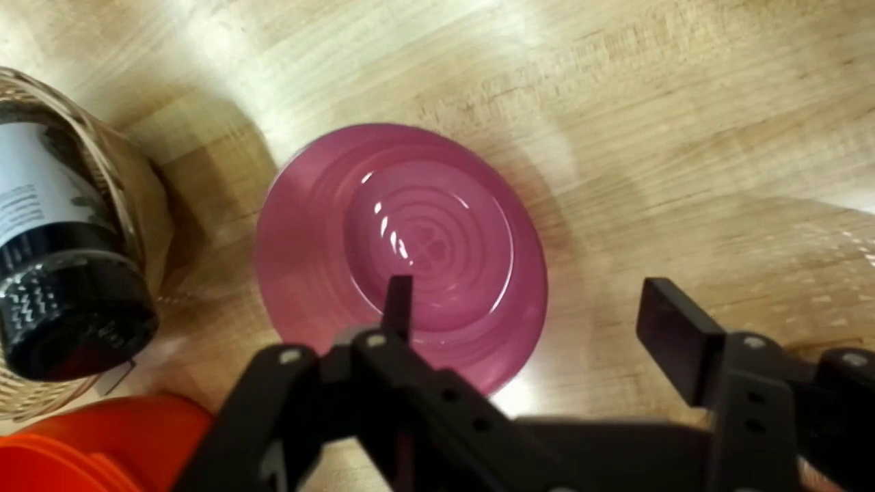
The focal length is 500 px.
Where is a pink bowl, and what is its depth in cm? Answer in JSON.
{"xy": [390, 206], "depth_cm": 21.7}
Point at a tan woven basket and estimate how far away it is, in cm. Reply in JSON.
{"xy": [128, 185], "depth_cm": 22.2}
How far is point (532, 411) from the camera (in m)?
0.25
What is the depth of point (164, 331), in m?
0.31
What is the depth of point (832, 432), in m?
0.11
